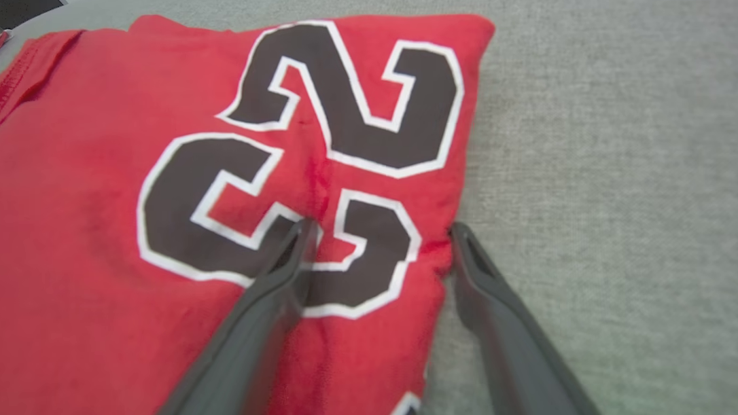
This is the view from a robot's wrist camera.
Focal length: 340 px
The estimated depth of the point at (440, 292) from the camera is 8.6 cm.
The range from the camera to the point at (638, 316) is 7.2 cm.
The range offset of the point at (144, 111) beyond the point at (452, 237) is 2.8 cm.
The z-distance from the camera to the point at (159, 55) is 14.1 cm.
The point at (539, 289) is at a depth of 8.1 cm.
The distance of the point at (539, 289) from the point at (144, 111) is about 14.1 cm.
The camera depth at the point at (121, 94) is 13.0 cm.
